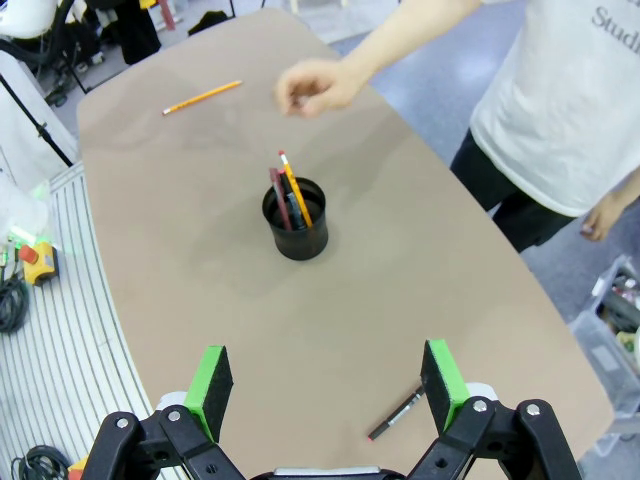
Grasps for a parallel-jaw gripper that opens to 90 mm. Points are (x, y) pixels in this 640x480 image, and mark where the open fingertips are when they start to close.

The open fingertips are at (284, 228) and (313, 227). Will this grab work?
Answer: No

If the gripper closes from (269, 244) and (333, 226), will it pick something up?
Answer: Yes

